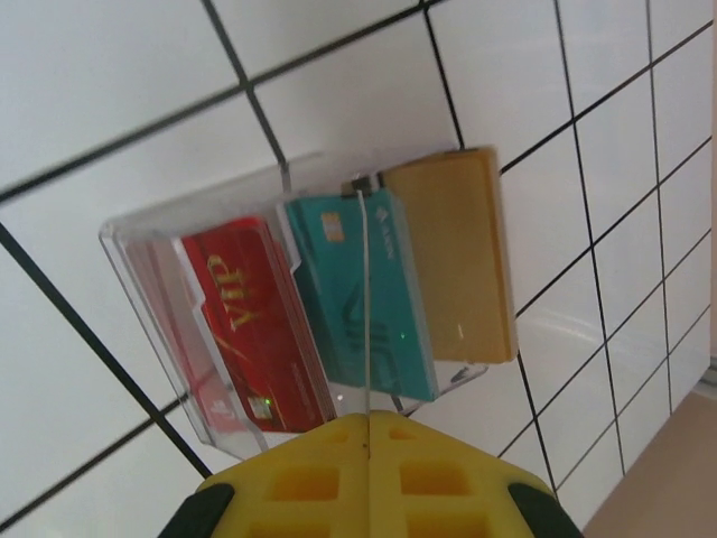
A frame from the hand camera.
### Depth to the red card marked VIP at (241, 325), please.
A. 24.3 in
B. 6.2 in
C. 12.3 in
B

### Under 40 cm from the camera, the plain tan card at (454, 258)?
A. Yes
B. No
A

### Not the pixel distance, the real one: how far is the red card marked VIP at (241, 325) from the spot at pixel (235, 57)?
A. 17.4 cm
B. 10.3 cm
B

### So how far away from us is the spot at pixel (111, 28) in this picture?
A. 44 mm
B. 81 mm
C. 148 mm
C

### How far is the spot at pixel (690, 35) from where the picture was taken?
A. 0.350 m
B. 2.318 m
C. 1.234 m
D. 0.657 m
A

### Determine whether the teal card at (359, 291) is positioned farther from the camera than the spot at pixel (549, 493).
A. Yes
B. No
A

